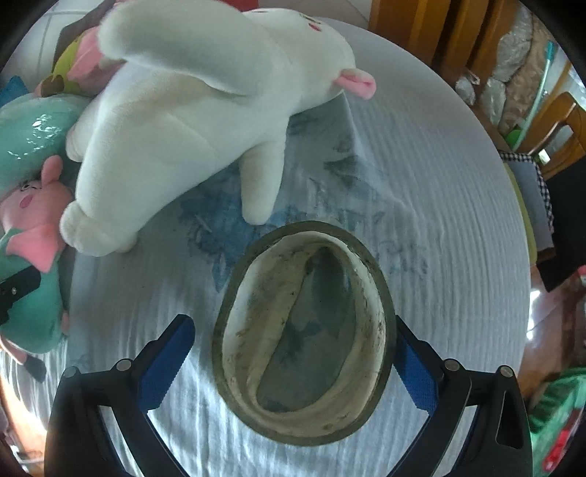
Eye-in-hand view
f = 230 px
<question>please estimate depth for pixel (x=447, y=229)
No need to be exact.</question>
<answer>15 cm.</answer>
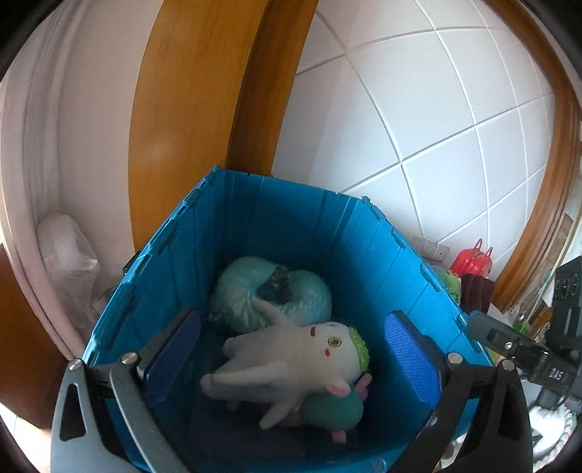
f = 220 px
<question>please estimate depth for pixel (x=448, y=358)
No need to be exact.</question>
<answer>6 cm.</answer>
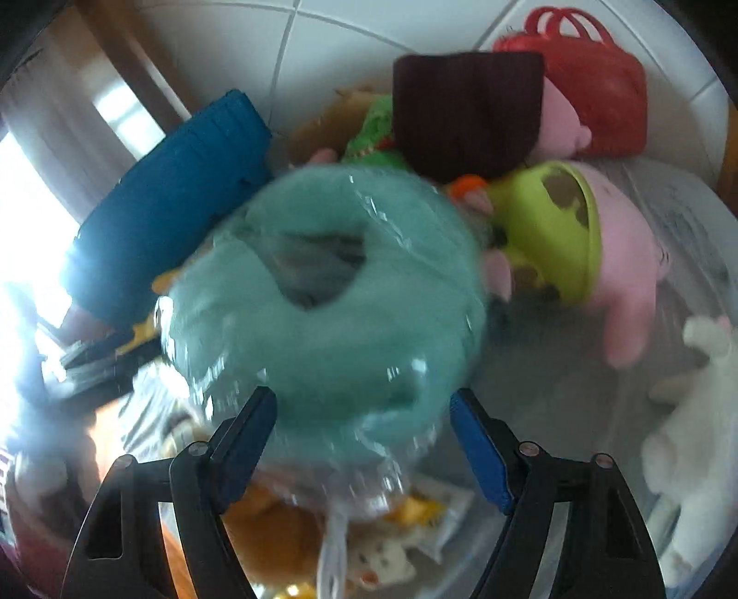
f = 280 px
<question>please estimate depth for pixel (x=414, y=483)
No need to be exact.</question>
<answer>22 cm.</answer>
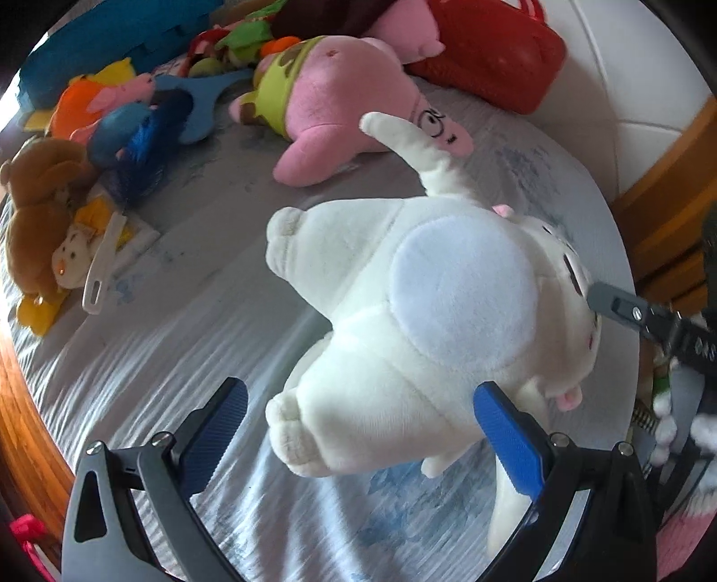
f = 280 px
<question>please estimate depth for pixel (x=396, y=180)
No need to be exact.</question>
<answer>27 cm.</answer>
